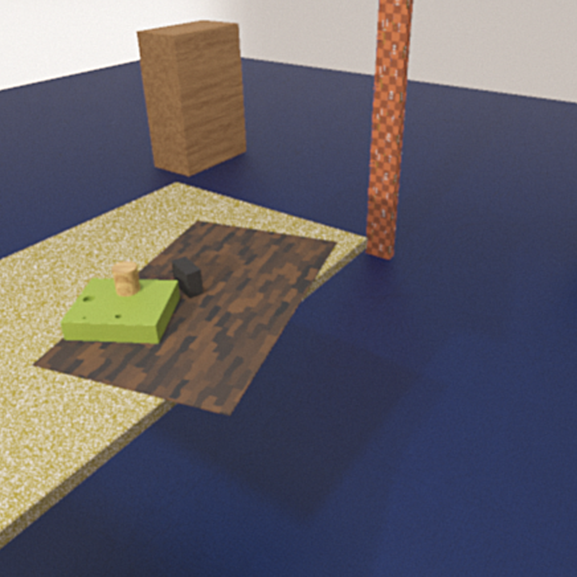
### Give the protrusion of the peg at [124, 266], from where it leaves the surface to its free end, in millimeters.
49

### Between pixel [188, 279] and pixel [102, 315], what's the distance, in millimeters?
167

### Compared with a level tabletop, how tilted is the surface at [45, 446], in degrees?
0

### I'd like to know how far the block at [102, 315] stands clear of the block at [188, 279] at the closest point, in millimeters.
12

